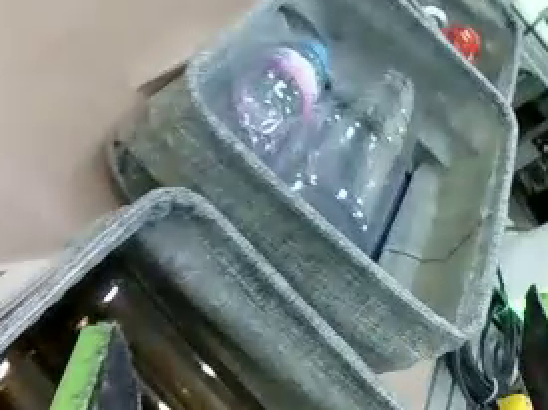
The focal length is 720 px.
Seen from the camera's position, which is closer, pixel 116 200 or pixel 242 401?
pixel 242 401

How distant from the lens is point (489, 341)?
2.804ft

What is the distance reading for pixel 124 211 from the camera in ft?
1.03

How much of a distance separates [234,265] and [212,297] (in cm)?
2.0

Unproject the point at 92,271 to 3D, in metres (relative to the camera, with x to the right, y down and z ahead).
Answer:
(-0.080, 0.030, 0.314)

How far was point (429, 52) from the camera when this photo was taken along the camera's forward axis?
1.920ft

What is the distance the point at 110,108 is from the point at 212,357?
0.18 m

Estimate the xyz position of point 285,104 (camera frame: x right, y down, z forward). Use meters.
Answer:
(0.008, -0.067, 0.478)

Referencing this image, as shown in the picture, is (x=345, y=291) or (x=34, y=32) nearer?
(x=345, y=291)

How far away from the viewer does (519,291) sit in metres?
0.90

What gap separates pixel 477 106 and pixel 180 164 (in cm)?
32.0

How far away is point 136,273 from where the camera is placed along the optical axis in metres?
0.34

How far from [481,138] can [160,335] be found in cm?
37.5

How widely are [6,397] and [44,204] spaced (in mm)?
132

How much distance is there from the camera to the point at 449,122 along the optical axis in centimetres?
61.2

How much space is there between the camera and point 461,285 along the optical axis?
1.478 ft

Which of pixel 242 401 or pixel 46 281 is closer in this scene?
pixel 46 281

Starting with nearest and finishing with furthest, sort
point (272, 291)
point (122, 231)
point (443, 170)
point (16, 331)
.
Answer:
point (16, 331) → point (122, 231) → point (272, 291) → point (443, 170)

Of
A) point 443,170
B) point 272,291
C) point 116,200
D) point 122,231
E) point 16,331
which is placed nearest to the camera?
point 16,331

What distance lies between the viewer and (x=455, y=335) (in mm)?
381

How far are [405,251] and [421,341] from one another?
156 mm

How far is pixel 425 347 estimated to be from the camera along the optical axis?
0.39m

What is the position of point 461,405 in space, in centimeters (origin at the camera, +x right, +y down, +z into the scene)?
(20.7, 22.6, 77.1)
